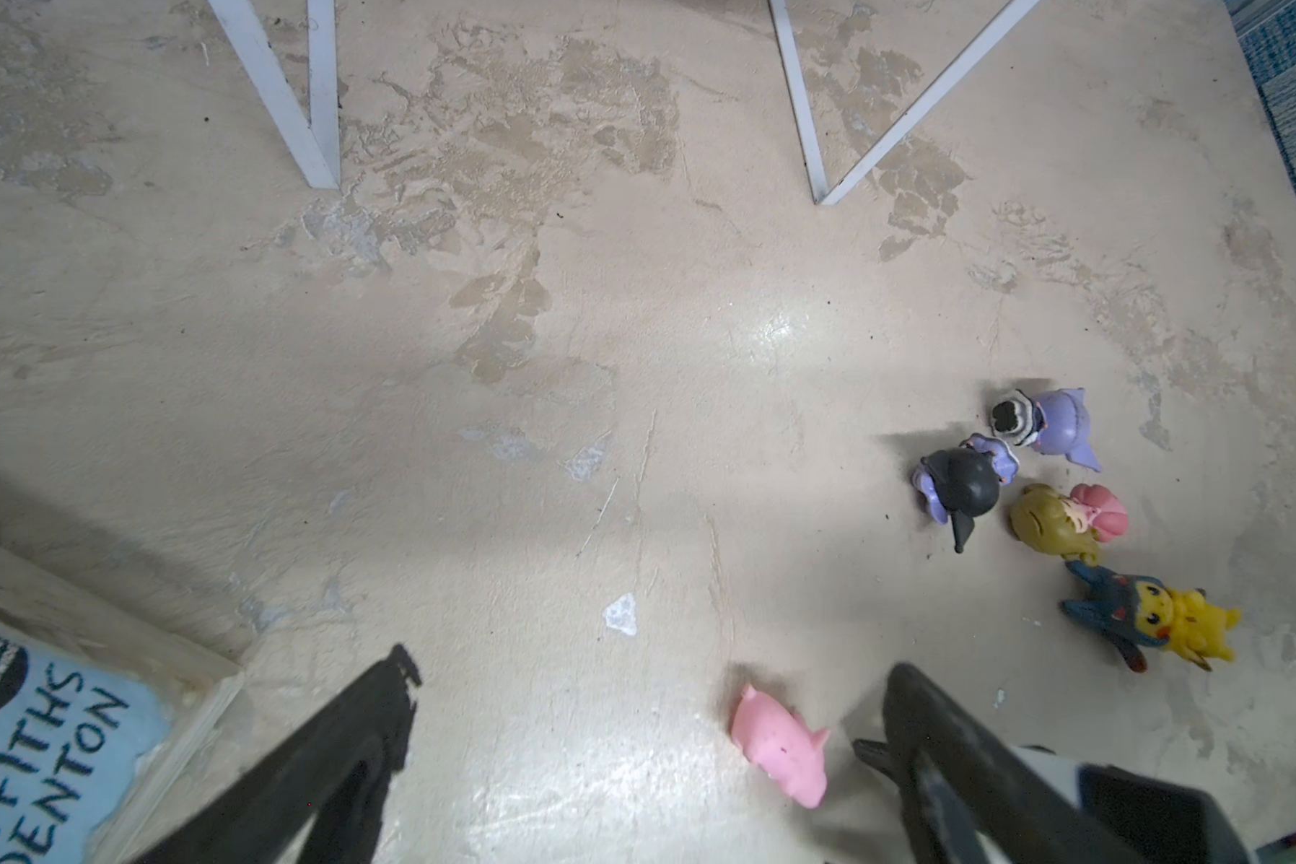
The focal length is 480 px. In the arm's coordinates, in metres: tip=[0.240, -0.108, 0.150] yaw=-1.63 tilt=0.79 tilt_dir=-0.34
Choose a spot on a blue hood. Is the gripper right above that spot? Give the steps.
Blue hood: at (1166, 621)
Going straight down, the gripper lands at: (560, 622)
Offset right in the image: about 0.337 m
Offset up in the image: about -0.007 m
Image right, in the arm's axes = (cos(yaw), sin(yaw)) = (cos(-1.63), sin(-1.63)) = (-0.059, -0.998)
Image up, in the arm's axes = (-sin(yaw), cos(yaw)) = (0.998, -0.059)
Move = offset right * image right + offset up * image up = 0.337 * (-0.059, -0.998) + (-0.007) * (0.998, -0.059) = (-0.027, -0.336) m
New position = tip + move = (0.240, -0.108) + (-0.027, -0.336) = (0.213, -0.444) m
Distance to move = sqrt((-0.027)^2 + (-0.336)^2) = 0.337 m
Lined up (within 0.02 m)? 0.337 >= 0.02, so no
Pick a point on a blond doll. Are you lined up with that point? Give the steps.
Blond doll: at (1065, 523)
Going straight down, the gripper lands at: (560, 622)
Offset right in the image: about 0.275 m
Offset up in the image: about 0.042 m
Image right, in the arm's axes = (cos(yaw), sin(yaw)) = (cos(-1.63), sin(-1.63)) = (-0.059, -0.998)
Image up, in the arm's axes = (-sin(yaw), cos(yaw)) = (0.998, -0.059)
Move = offset right * image right + offset up * image up = 0.275 * (-0.059, -0.998) + 0.042 * (0.998, -0.059) = (0.026, -0.277) m
New position = tip + move = (0.240, -0.108) + (0.026, -0.277) = (0.266, -0.385) m
Distance to move = sqrt(0.026^2 + (-0.277)^2) = 0.278 m
Lined up (within 0.02 m)? 0.278 >= 0.02, so no
